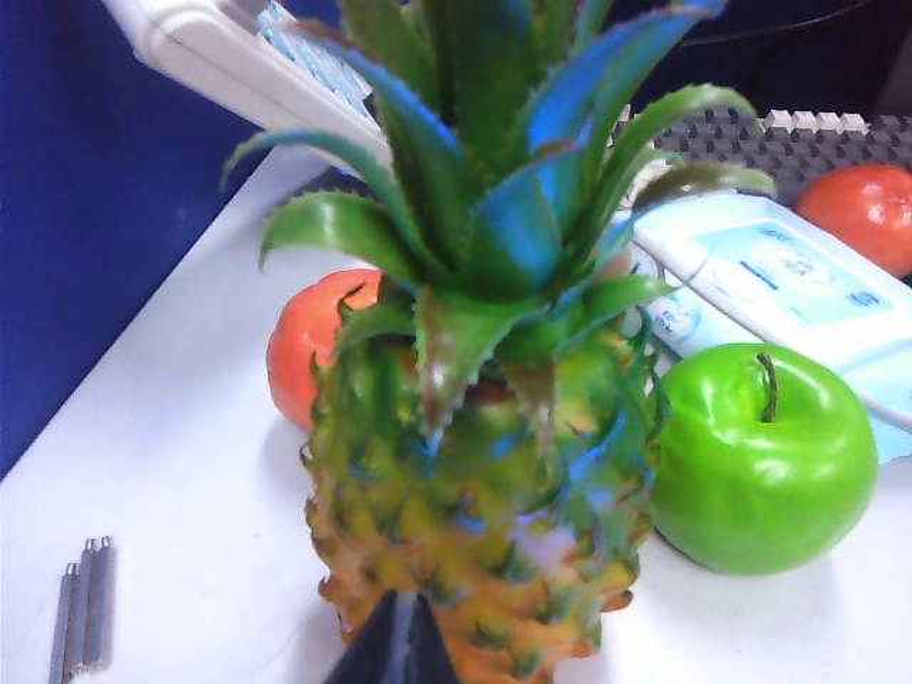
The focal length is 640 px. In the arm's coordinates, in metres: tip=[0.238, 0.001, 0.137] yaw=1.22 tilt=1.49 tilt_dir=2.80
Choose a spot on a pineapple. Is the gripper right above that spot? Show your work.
Pineapple: pixel (478, 483)
Spot straight below the gripper: below the image
Error right in the image ~ 0.011 m
Error up in the image ~ 0.045 m
Image right, in the arm's axes = (cos(yaw), sin(yaw)) = (cos(1.22), sin(1.22)) = (0.344, 0.939)
Image up, in the arm's axes = (-sin(yaw), cos(yaw)) = (-0.939, 0.344)
Move = error right * image right + error up * image up = 0.011 * (0.344, 0.939) + 0.045 * (-0.939, 0.344) = (-0.038, 0.026) m
New position = tip + move = (0.238, 0.001) + (-0.038, 0.026) = (0.200, 0.027) m
Distance to move = sqrt((-0.038)**2 + 0.026**2) = 0.046 m
Lined up (within 0.02 m)? 0.046 >= 0.02, so no
